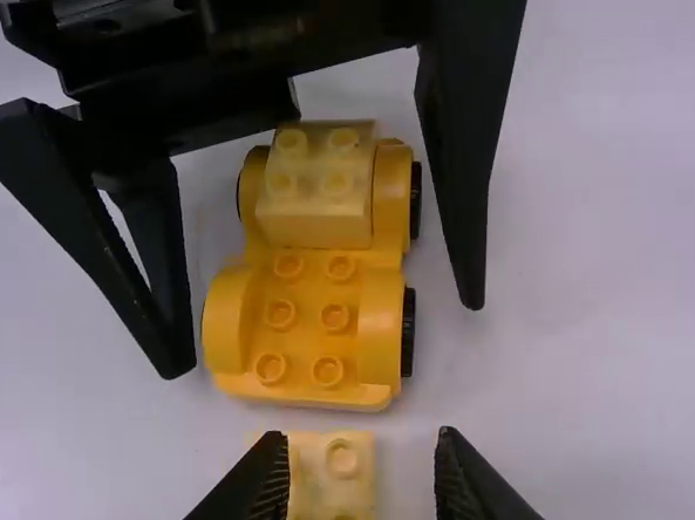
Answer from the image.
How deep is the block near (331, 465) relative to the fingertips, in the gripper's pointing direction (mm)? ~15 mm.
